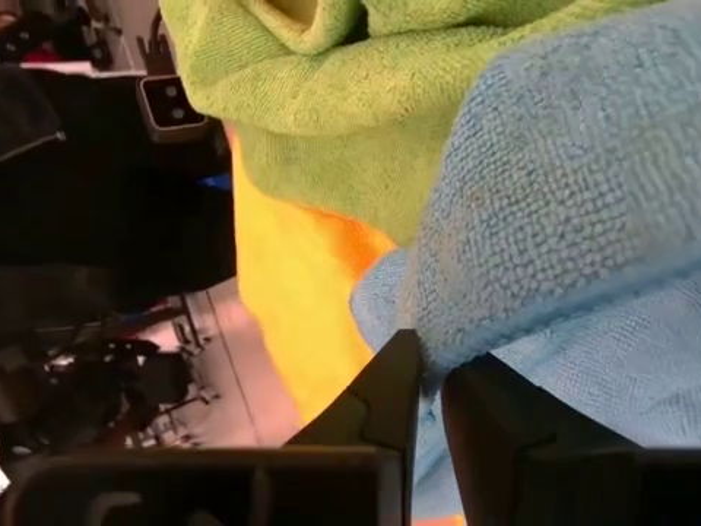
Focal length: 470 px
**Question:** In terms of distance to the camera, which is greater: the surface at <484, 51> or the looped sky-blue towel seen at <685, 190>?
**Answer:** surface at <484, 51>

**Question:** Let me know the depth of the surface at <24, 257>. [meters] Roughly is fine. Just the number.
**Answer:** 0.74

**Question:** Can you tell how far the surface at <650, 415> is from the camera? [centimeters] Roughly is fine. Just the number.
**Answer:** 15

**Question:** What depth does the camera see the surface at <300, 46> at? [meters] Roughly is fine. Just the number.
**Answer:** 0.21

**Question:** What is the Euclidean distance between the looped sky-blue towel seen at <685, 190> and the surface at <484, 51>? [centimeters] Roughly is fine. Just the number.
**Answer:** 7

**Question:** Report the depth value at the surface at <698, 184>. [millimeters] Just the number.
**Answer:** 66

